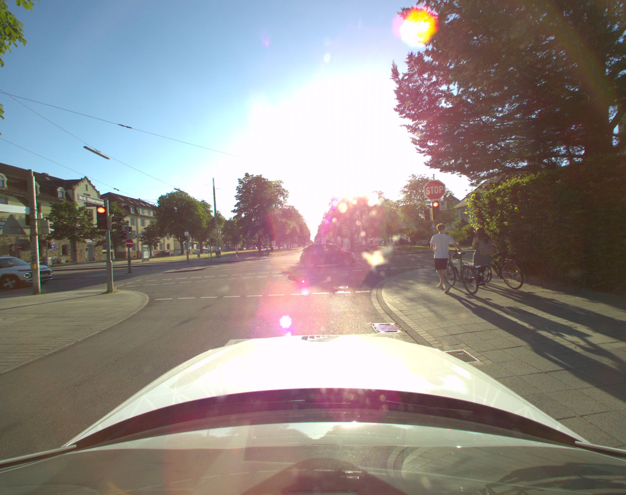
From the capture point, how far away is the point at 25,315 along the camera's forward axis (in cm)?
540

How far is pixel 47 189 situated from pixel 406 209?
2498 inches

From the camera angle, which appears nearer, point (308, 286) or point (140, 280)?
point (308, 286)

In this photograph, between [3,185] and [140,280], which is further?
[3,185]

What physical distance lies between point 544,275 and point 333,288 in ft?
19.0

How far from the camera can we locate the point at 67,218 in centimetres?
3219

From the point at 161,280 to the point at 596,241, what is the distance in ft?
50.7

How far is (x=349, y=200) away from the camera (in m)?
38.1

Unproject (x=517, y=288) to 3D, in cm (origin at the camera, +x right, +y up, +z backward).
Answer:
(509, -107, -595)

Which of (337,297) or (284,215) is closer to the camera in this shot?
(337,297)

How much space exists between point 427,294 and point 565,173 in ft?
13.2

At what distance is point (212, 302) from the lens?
21.4ft

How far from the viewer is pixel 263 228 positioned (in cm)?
4133

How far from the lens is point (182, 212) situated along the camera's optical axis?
57.3 m

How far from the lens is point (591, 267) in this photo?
5.08 metres

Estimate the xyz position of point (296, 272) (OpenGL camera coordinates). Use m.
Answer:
(-1.15, -1.41, -12.68)

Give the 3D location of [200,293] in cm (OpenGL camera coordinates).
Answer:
(-398, -160, -797)

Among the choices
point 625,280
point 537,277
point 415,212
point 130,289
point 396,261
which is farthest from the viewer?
point 415,212

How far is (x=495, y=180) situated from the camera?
9.45m

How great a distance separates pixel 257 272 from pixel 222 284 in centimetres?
385

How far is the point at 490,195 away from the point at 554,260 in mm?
2666

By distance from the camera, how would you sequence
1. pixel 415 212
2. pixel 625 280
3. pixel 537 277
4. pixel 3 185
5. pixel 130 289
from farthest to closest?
pixel 3 185
pixel 415 212
pixel 130 289
pixel 537 277
pixel 625 280

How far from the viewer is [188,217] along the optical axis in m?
56.5
